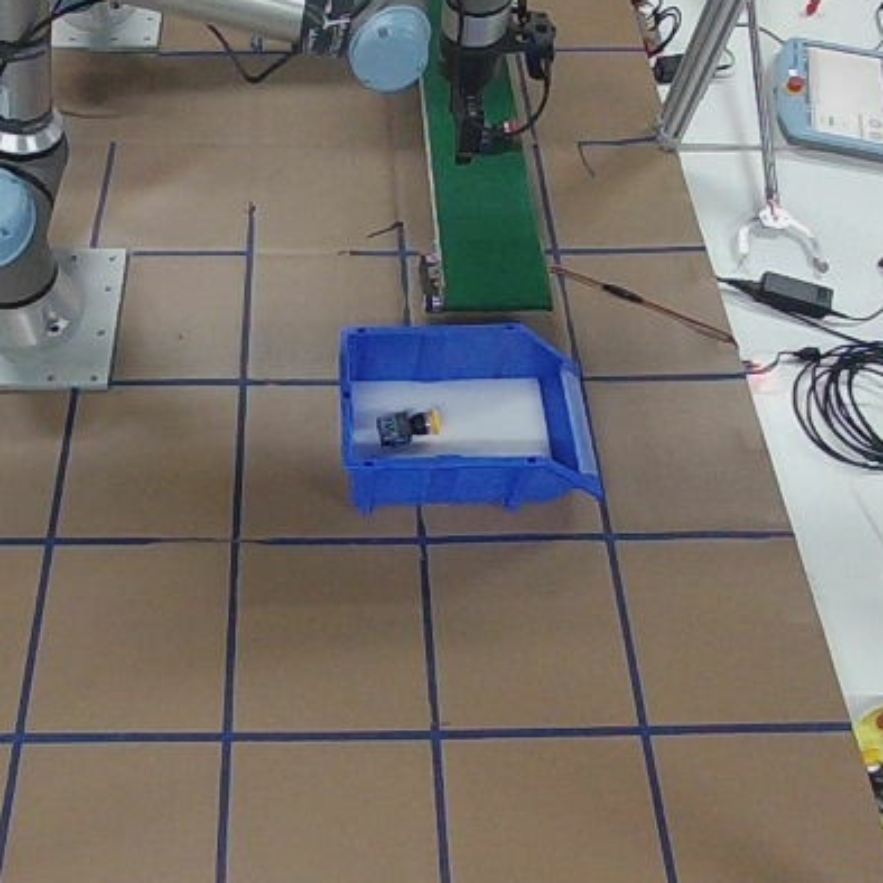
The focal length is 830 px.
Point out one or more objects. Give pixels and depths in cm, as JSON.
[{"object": "yellow mushroom push button", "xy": [395, 429], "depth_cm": 107.9}, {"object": "red black wire pair", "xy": [617, 292], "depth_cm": 124.9}, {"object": "coiled black cable", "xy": [875, 404], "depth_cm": 123.7}, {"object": "black power adapter", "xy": [778, 290], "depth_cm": 132.7}, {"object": "teach pendant tablet", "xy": [828, 97], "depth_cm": 152.2}]
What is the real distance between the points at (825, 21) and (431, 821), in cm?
173.8
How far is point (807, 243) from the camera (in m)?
1.390
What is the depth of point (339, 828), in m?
0.897
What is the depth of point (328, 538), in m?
1.063
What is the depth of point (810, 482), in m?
1.176
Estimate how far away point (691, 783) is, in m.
0.911
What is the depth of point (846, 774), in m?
0.915
